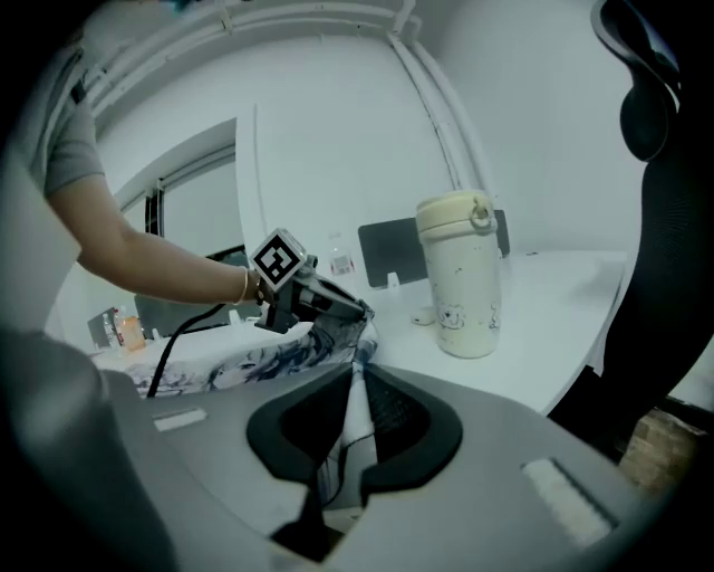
**Question:** Identify the one closer to the camera: the surface at column 308, row 354 or the surface at column 415, row 240.
**Answer:** the surface at column 308, row 354

**Question:** What depth would a depth sensor at the camera report for the surface at column 245, row 287?
**Answer:** 0.249 meters

**Question:** Can you tell how far the surface at column 318, row 304 is from the camera?
**Answer:** 0.252 meters

**Question:** Along the viewing direction, how far away is the surface at column 327, row 254?
**Answer:** 0.698 meters

**Question:** distance from camera to the surface at column 407, row 213?
**Answer:** 0.754 meters

**Question:** For the log: distance between the surface at column 464, row 350 and the surface at column 308, row 354?
**Answer:** 0.230 meters

**Question:** Estimate the camera's range to the surface at column 464, row 350.
**Answer:** 0.166 meters

